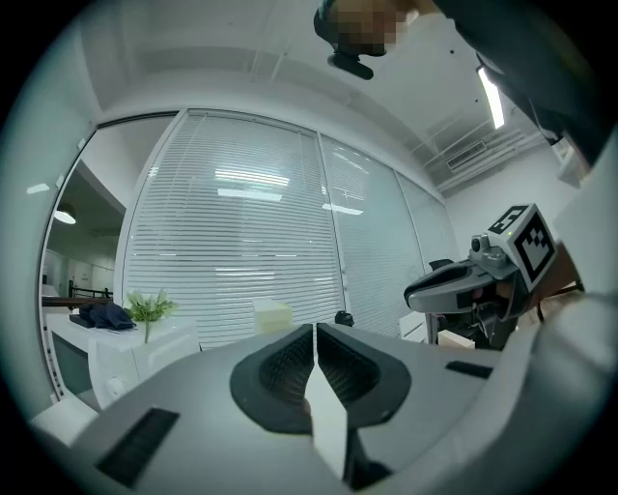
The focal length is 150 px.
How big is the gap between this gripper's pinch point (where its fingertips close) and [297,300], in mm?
596

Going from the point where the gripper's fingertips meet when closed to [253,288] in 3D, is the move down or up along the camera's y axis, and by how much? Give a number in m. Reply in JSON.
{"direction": "down", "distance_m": 0.118}

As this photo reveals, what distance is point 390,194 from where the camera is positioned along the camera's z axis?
4.374 ft

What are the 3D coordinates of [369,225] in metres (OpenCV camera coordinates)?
(0.438, -0.176, 1.035)

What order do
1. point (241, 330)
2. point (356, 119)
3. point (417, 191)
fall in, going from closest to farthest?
point (241, 330), point (356, 119), point (417, 191)

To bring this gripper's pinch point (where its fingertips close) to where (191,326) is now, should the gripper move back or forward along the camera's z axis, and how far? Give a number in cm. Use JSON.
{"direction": "forward", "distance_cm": 22.3}

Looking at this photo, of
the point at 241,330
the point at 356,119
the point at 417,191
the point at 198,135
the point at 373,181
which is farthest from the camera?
the point at 417,191

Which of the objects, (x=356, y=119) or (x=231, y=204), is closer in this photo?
(x=231, y=204)

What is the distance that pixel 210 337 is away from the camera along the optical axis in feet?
1.505

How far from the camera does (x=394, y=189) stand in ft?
4.641

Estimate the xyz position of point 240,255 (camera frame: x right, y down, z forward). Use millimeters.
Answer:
(-312, 29, 614)

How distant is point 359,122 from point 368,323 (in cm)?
228.8

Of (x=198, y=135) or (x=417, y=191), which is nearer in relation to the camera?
(x=198, y=135)

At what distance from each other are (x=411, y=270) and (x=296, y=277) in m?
1.090

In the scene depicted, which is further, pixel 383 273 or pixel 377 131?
pixel 377 131

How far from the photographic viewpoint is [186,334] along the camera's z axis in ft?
0.973

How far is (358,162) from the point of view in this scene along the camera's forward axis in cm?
123.7

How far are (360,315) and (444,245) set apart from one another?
82.04 inches

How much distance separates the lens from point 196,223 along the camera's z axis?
1.827ft

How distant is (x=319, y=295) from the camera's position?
727mm

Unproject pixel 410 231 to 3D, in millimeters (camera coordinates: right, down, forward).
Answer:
(1037, -184, 1330)

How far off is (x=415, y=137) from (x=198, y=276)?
3412 millimetres

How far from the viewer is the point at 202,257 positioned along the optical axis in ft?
1.762

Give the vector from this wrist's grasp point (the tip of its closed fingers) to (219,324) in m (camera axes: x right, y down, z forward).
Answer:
(-0.375, 0.250, 0.384)

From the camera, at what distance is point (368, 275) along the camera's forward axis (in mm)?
905

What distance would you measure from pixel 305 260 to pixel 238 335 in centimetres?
46.4

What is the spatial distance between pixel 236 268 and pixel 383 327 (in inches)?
38.22
